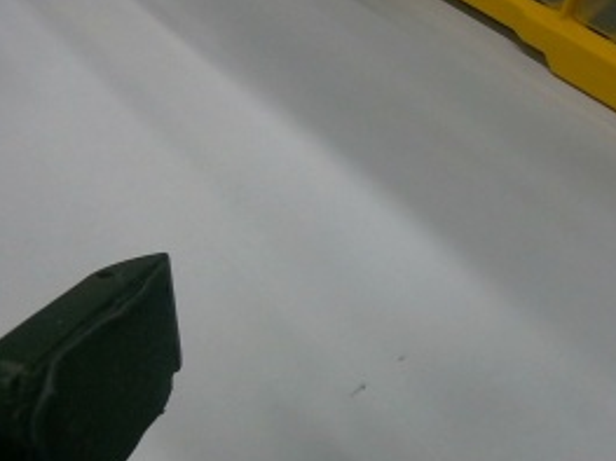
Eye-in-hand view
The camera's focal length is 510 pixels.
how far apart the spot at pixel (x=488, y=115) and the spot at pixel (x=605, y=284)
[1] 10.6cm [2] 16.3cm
[1]
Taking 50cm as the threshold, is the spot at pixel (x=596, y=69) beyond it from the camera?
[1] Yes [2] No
[2]
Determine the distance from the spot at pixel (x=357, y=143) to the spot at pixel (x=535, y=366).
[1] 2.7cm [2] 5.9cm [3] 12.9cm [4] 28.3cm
[3]
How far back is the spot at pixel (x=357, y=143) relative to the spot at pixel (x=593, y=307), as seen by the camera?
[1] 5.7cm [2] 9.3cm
[1]
